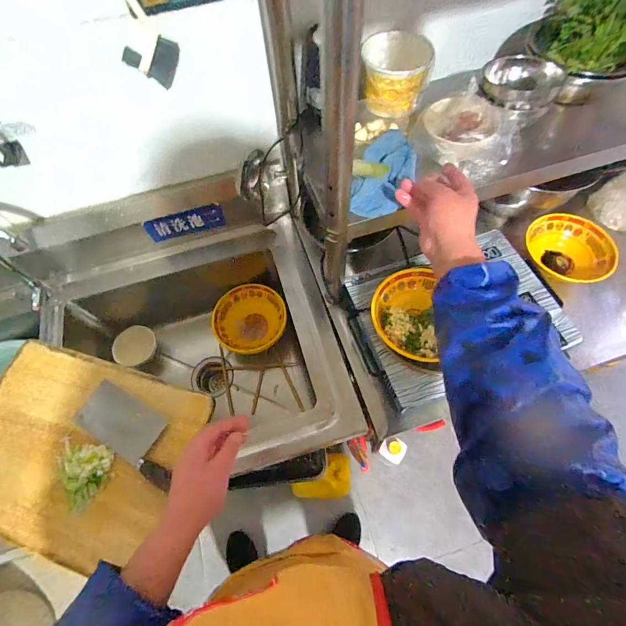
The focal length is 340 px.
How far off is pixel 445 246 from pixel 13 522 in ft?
2.671

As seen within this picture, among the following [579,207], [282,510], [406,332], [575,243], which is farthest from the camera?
[282,510]

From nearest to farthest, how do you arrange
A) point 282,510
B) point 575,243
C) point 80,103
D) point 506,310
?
point 506,310 < point 80,103 < point 575,243 < point 282,510

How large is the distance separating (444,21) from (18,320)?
3.946ft

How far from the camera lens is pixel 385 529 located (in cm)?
117.4

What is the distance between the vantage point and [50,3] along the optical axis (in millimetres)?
547

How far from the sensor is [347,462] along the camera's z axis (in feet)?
3.354

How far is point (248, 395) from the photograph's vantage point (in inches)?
34.73

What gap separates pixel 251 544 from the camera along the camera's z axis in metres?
1.162

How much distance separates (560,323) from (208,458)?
25.24 inches

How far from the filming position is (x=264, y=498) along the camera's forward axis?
1199mm

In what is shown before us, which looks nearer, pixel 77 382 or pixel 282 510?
pixel 77 382

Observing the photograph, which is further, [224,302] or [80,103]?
[224,302]

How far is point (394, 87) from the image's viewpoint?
56.6cm

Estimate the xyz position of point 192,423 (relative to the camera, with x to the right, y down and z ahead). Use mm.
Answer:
(-224, 205, 622)

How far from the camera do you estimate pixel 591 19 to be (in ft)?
1.974

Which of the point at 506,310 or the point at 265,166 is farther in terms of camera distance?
the point at 265,166

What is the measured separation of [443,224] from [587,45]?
55.6 cm

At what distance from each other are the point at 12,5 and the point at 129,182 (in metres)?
0.323

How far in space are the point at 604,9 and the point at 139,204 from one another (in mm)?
1013

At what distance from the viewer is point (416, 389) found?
57.3 cm

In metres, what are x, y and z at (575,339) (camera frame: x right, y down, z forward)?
(0.466, 0.048, 0.596)

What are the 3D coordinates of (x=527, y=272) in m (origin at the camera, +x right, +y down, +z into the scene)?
(0.426, -0.080, 0.667)
